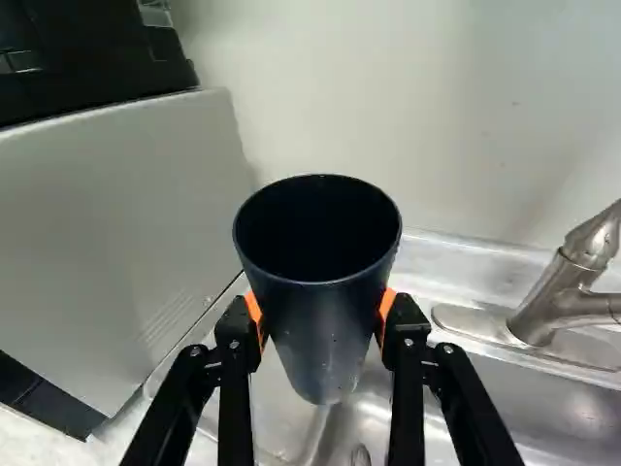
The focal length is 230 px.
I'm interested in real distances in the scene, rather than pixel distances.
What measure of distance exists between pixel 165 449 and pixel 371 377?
0.44 metres

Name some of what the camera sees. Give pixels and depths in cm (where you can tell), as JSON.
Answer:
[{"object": "dark cup", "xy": [327, 335]}, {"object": "metal tray", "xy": [276, 413], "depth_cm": 28.7}]

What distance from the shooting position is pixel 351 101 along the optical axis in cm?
35.2

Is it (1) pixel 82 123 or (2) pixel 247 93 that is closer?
(1) pixel 82 123

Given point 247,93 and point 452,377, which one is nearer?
point 452,377

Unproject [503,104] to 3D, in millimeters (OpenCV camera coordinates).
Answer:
(235, -178, 292)

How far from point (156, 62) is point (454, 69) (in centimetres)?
36.2

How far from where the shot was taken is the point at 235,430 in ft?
0.28

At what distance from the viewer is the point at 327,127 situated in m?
0.39

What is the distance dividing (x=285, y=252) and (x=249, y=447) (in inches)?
3.84

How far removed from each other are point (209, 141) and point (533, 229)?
0.51m

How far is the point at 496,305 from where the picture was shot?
40.8 centimetres

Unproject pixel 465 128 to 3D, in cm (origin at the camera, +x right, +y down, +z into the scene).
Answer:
(20.3, -16.0, 32.2)

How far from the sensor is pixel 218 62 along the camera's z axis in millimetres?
385

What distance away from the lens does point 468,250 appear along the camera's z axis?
398mm

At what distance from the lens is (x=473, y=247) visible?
0.40m

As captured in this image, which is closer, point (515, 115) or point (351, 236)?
point (351, 236)

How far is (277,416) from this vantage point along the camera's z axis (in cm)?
28.4
